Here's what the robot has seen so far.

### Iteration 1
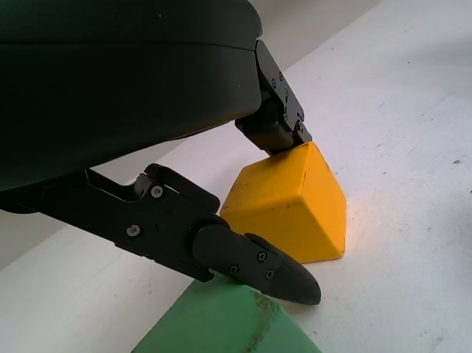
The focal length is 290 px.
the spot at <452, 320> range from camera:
93 mm
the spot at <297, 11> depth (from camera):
475 mm

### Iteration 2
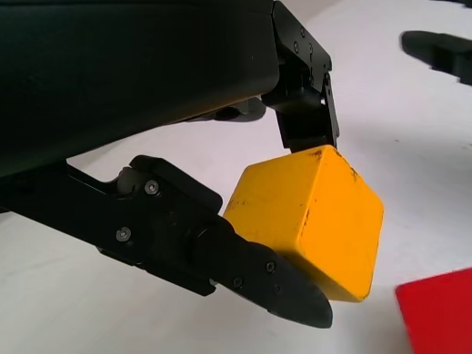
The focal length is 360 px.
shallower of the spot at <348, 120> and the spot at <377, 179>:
The spot at <377, 179>
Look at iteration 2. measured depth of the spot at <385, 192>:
297 mm

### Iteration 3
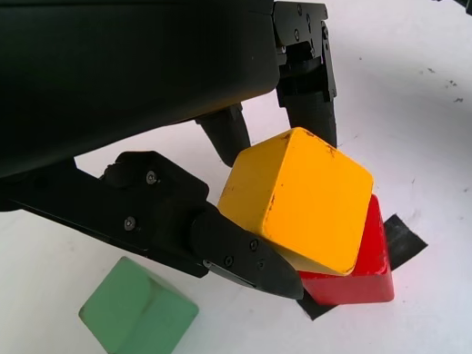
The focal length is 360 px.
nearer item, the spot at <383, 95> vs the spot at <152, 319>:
The spot at <152, 319>
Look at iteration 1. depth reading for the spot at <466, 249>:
106 mm
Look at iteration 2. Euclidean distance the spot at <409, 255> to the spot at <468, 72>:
128 mm
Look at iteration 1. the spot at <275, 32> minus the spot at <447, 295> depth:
378 mm
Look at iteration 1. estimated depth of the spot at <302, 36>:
475 mm
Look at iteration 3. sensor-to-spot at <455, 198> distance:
231 mm
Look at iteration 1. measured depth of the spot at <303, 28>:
477 mm
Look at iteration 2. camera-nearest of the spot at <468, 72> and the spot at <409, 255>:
The spot at <468, 72>
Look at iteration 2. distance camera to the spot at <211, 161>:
411 mm
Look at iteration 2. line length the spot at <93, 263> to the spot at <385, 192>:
307 mm
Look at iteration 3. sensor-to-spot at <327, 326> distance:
224 mm
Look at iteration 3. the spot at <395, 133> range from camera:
274 mm
